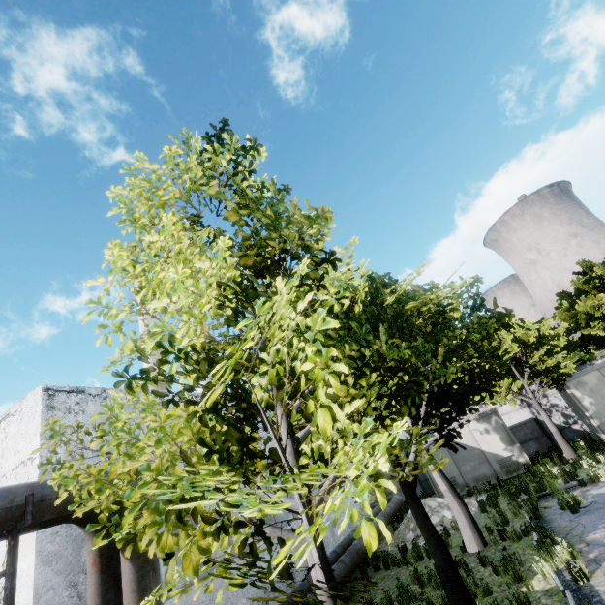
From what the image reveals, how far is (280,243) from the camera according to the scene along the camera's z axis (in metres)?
4.14

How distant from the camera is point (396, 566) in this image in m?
11.8

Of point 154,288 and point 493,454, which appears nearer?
point 154,288

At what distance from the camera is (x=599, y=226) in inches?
2925

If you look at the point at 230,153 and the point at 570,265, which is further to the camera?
the point at 570,265

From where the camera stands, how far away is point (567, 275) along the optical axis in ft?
242

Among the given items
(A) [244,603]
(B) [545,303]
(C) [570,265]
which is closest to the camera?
(A) [244,603]

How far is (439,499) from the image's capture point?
15026mm

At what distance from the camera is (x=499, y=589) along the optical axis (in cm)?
768

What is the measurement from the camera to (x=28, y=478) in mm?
6646

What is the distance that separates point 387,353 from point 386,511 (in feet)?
47.9

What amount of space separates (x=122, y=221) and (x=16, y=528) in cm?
468

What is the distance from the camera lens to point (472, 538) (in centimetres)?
1038

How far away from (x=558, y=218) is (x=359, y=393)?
9902 centimetres

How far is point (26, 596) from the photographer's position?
5642 millimetres

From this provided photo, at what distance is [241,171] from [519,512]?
1508cm

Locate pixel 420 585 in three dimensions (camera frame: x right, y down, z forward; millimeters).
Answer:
(3545, 8509, 9289)

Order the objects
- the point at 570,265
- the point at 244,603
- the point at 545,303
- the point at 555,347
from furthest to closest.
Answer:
the point at 545,303 > the point at 570,265 > the point at 555,347 > the point at 244,603

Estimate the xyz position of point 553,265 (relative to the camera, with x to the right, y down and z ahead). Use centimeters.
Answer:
(6178, -910, 7645)

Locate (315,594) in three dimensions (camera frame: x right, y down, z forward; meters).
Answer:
(0.09, 2.13, 2.24)

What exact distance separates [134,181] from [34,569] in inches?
289

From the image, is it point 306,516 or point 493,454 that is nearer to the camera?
point 306,516

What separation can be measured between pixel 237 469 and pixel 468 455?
780 inches
